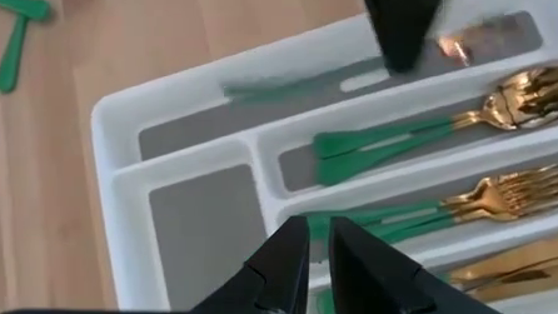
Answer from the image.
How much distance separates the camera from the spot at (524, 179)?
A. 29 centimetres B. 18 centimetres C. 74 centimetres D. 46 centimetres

A. 29 centimetres

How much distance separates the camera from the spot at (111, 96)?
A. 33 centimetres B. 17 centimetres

A. 33 centimetres

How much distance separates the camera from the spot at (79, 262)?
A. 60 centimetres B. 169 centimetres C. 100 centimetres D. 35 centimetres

D. 35 centimetres

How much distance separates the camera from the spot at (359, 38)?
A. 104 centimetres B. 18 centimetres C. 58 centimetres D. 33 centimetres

D. 33 centimetres

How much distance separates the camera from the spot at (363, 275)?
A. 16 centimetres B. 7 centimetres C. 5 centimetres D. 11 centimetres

B. 7 centimetres

